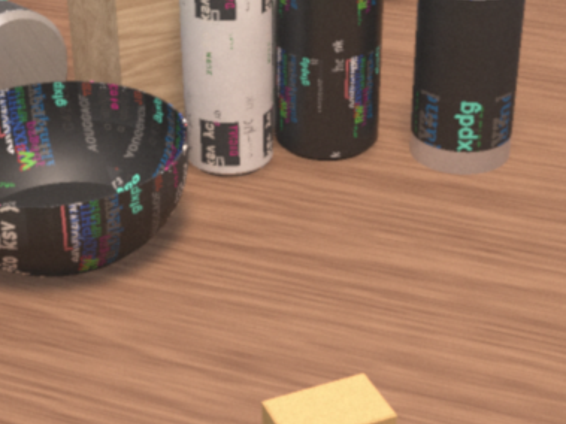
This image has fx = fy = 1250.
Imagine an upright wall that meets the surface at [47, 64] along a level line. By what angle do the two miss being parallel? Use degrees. 0
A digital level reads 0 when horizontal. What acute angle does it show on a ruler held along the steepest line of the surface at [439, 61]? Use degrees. 90
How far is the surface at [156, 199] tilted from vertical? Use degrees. 5
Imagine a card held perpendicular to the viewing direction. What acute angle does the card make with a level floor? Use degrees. 59
